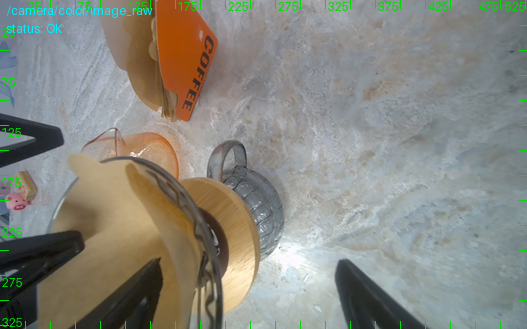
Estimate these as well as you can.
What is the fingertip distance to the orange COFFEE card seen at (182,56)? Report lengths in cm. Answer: Approximately 20.0 cm.
